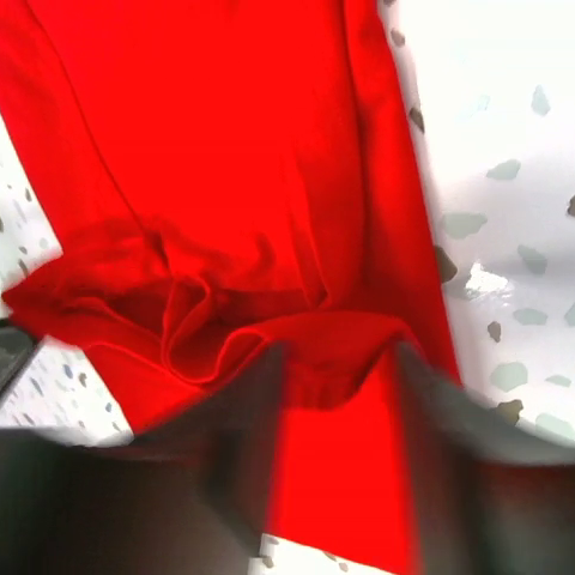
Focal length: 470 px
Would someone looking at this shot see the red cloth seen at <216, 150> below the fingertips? no
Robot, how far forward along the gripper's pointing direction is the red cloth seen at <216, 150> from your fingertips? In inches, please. about 3.8 in
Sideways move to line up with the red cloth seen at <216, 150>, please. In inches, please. 2.1 in to the left
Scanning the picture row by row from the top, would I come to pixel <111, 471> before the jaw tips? no
